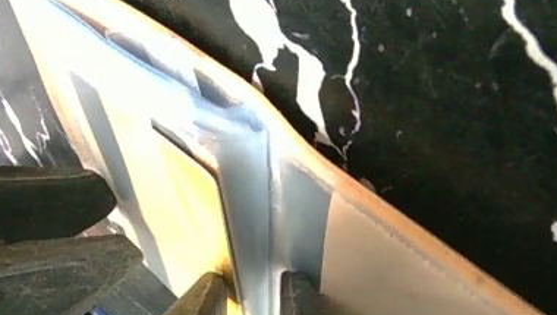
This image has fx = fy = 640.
how about the spot at [227, 31], is it farther than 4.7 centimetres from the camera
Write 1 for yes and 0 for no. Answer: 1
how about the spot at [311, 75], is it farther than 14 centimetres from the camera
Write 1 for yes and 0 for no. Answer: 0
how about the spot at [510, 242], is it farther than 20 centimetres from the camera
Write 1 for yes and 0 for no. Answer: 0
how about the spot at [161, 219], is it farther than 30 centimetres from the camera
Write 1 for yes and 0 for no. Answer: 0
how about the spot at [510, 229], is it farther than 13 centimetres from the camera
Write 1 for yes and 0 for no. Answer: 0
how about the spot at [463, 116], is it farther than 4 centimetres from the camera
Write 1 for yes and 0 for no. Answer: 1
